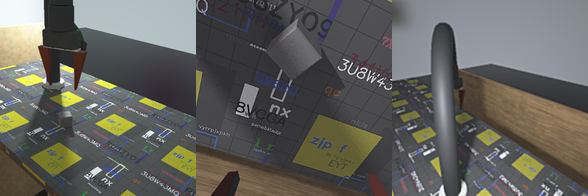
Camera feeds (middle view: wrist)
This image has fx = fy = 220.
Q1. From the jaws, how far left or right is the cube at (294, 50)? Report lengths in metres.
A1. left: 0.011

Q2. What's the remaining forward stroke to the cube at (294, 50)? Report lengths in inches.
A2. 4.1

